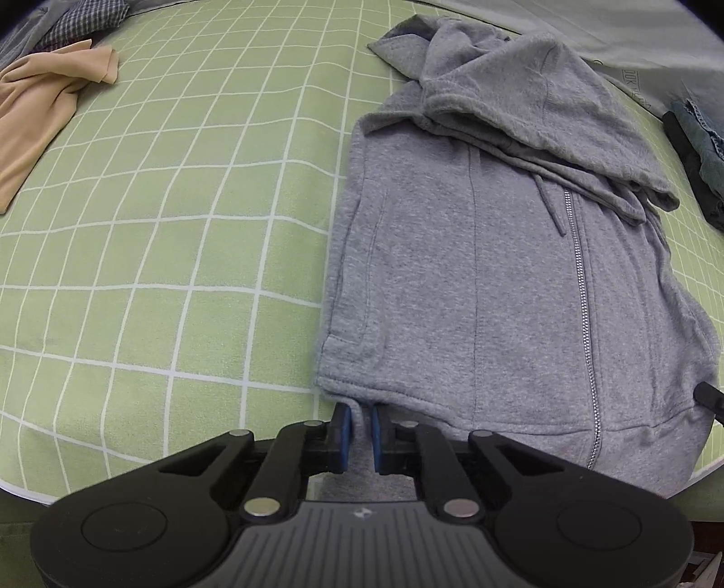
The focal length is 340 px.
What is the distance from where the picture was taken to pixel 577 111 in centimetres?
23.5

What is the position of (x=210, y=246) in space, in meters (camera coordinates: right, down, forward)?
(-0.093, -0.051, 0.190)

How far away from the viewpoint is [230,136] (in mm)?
224

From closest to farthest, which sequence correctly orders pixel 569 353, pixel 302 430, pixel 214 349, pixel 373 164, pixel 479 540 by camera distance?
pixel 479 540 < pixel 302 430 < pixel 214 349 < pixel 569 353 < pixel 373 164

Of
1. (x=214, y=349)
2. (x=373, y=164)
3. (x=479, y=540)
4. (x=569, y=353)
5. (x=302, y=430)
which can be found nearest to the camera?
(x=479, y=540)

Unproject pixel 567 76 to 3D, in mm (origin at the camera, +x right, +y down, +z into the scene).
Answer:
(215, -263, 226)

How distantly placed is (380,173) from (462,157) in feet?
0.25

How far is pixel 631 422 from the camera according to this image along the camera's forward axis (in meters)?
0.18

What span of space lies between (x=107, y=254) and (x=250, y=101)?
0.18m

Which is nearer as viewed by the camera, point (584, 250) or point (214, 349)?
point (214, 349)

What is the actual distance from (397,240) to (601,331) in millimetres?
164

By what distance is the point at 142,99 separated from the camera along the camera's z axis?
9.32 inches

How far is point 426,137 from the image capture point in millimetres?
234

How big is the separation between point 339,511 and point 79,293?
0.23 metres

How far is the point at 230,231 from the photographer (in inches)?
7.63

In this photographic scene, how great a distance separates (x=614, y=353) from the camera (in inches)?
7.81

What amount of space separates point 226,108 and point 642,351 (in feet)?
1.35

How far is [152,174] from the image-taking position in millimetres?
207

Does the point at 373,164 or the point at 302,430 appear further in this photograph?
the point at 373,164

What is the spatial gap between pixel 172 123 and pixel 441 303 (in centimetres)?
27.7

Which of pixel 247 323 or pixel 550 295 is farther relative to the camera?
pixel 550 295

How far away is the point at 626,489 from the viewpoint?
53 millimetres

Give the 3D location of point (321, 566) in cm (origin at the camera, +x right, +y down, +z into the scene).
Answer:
(-0.6, 3.9, 4.5)
